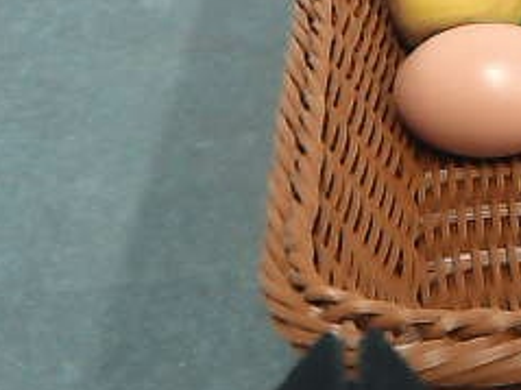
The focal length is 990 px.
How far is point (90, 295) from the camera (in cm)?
31.2
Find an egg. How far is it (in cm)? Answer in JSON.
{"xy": [482, 90], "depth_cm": 30.5}
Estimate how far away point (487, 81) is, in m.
0.31
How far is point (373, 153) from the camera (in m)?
0.30
